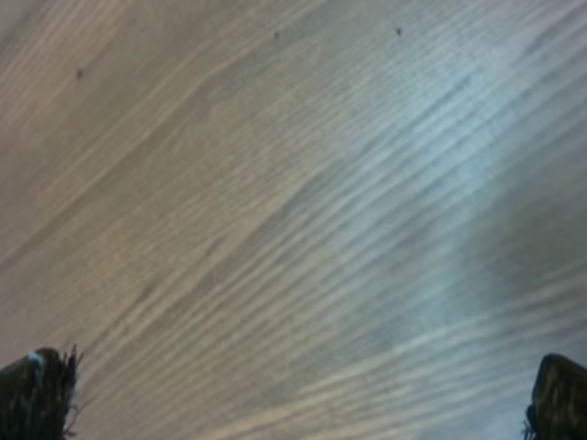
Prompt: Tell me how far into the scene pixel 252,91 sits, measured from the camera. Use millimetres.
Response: Around 321 mm

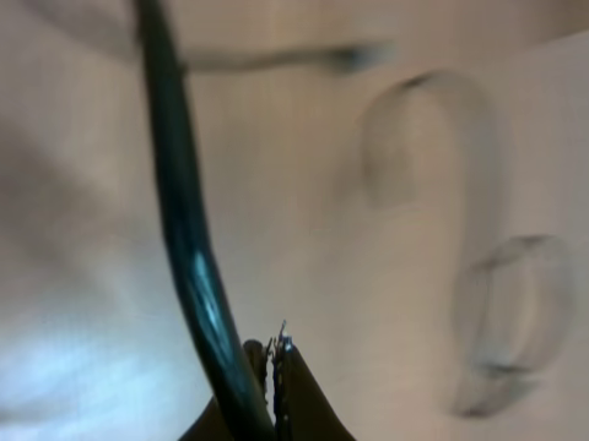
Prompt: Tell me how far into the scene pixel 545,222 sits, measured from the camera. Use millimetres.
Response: Around 495 mm

